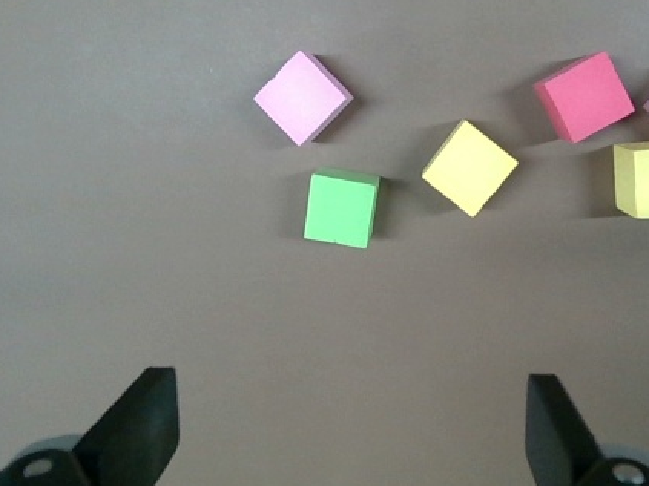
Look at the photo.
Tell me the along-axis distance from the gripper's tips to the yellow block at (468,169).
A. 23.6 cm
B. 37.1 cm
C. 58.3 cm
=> B. 37.1 cm
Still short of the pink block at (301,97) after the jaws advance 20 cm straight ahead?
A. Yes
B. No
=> A. Yes
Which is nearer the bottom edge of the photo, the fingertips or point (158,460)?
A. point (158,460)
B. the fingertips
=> A. point (158,460)
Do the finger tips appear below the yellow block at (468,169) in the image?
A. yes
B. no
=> A. yes
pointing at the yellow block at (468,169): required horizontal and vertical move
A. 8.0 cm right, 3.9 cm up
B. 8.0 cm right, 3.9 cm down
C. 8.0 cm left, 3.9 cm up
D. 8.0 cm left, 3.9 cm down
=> A. 8.0 cm right, 3.9 cm up
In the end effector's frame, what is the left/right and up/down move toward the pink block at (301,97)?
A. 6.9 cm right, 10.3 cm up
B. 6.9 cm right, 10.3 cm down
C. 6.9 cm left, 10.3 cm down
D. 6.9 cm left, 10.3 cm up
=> D. 6.9 cm left, 10.3 cm up
